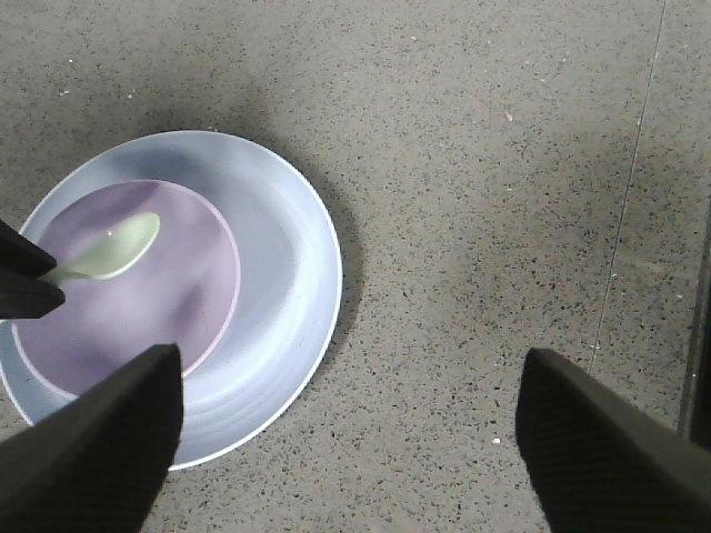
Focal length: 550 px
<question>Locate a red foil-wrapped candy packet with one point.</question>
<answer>not in the image</answer>
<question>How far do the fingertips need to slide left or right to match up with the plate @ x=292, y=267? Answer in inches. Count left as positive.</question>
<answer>1.6</answer>
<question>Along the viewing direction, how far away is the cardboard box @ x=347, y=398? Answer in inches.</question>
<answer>no cardboard box in view</answer>
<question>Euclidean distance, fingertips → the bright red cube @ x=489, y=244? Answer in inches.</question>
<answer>no bright red cube in view</answer>
